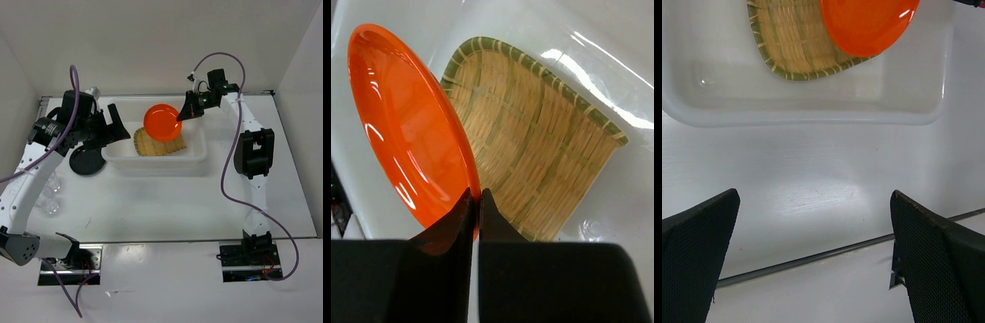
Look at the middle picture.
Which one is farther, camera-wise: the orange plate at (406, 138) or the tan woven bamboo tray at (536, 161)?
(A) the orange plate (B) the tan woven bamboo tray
B
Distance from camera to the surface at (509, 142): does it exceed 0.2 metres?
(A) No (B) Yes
B
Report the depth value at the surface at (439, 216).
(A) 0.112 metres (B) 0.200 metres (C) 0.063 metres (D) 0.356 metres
B
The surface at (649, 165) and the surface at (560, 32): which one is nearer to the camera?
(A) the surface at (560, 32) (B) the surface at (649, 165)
B
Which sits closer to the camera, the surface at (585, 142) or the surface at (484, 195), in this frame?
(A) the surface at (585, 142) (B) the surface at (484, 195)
B
